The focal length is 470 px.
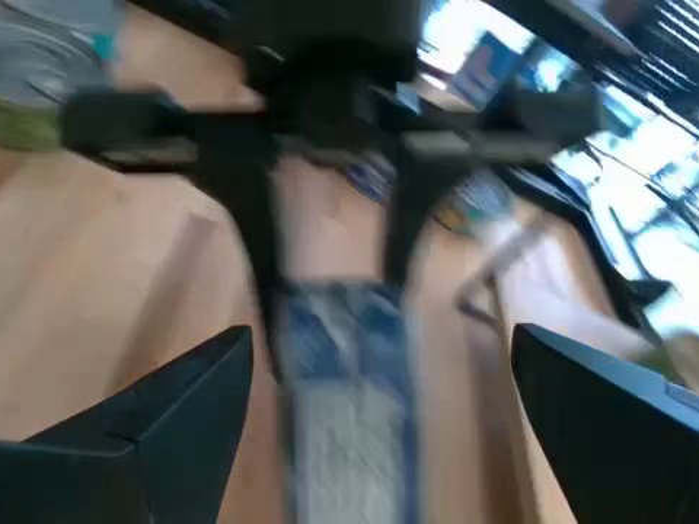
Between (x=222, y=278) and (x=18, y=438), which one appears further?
(x=222, y=278)

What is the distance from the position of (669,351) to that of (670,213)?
338.8cm

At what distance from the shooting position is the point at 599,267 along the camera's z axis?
514mm

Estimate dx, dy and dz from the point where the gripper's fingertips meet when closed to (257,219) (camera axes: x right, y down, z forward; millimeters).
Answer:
(-41, -33, 50)

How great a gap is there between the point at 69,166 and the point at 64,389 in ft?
0.451

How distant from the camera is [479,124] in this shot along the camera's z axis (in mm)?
166

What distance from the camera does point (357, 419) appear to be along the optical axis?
0.136m

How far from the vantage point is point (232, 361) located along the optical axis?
0.290 ft

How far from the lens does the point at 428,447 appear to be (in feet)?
0.874

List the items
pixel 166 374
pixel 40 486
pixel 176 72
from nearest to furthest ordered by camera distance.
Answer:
1. pixel 40 486
2. pixel 166 374
3. pixel 176 72

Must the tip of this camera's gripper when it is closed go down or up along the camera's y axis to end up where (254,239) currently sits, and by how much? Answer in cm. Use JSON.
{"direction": "up", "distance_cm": 2.7}

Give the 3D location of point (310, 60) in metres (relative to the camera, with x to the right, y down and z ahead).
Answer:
(-0.012, -0.063, 0.147)

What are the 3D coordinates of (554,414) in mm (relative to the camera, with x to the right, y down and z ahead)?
(38, 29, 89)

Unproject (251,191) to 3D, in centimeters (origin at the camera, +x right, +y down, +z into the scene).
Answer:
(-3.2, -2.3, 15.3)

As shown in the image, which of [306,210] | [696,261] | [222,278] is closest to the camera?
[222,278]

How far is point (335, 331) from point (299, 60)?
84 mm

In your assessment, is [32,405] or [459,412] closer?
[32,405]

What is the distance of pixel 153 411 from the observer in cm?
6.5

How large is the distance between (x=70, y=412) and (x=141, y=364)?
1.38 inches

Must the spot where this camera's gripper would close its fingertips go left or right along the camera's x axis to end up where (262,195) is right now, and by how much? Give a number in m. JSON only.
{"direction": "left", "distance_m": 0.038}

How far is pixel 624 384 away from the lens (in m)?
0.074

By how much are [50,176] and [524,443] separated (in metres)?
0.295

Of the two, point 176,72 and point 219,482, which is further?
point 176,72

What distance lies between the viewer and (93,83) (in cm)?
27.4

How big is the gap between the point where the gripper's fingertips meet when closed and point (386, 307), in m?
0.041

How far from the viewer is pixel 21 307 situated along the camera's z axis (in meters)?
0.208

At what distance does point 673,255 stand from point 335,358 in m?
3.568
